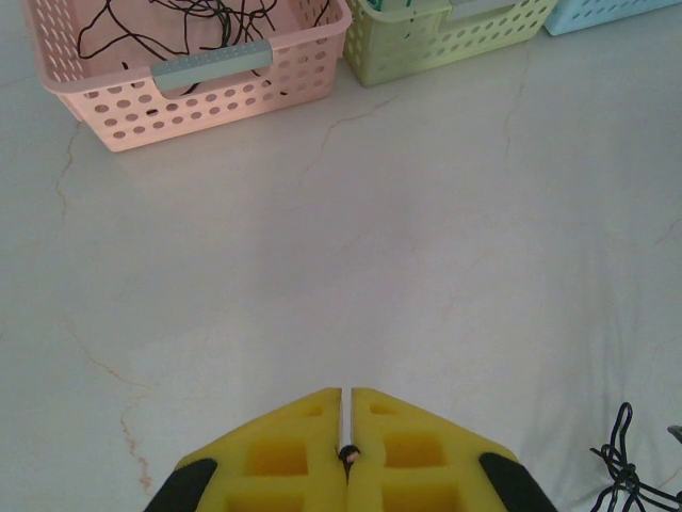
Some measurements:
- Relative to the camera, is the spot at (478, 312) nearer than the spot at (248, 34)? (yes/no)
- Yes.
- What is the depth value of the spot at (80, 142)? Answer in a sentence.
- That's 33.6cm.
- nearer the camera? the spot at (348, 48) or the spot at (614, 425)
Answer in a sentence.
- The spot at (614, 425) is the nearer one.
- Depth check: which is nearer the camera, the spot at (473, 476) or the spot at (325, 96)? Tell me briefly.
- The spot at (473, 476), I think.
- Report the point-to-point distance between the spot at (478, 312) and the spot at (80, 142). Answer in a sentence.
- It comes to 34.3cm.
